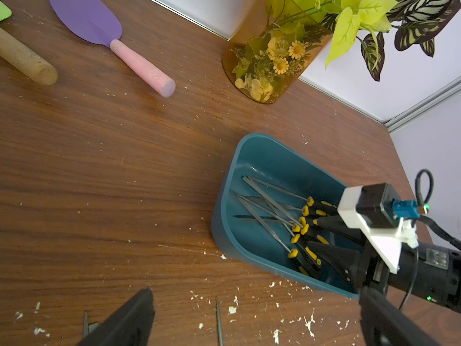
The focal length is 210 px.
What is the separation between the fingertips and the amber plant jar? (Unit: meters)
Approximately 0.346 meters.
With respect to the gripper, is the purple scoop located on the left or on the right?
My answer: left.
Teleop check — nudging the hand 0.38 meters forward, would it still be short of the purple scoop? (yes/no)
no
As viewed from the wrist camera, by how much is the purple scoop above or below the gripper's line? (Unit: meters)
Nudge it 0.145 meters up.
